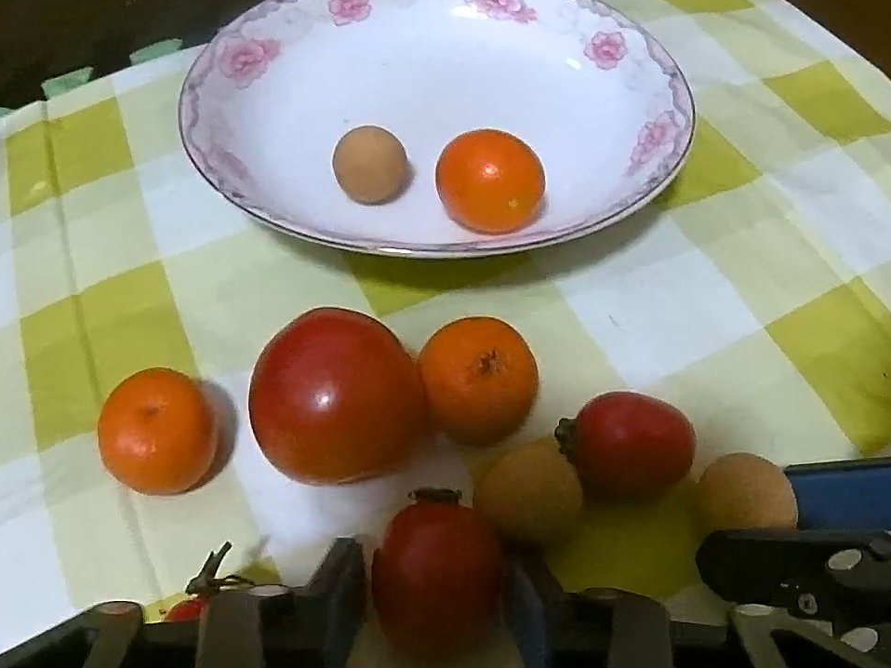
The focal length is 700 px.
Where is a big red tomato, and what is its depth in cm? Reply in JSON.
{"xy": [336, 389], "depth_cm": 15.6}
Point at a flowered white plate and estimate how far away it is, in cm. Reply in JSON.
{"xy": [429, 53], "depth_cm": 27.0}
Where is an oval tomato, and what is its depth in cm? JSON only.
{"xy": [630, 443], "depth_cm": 16.7}
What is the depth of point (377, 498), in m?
0.179
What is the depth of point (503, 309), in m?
0.213
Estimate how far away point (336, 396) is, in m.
0.156
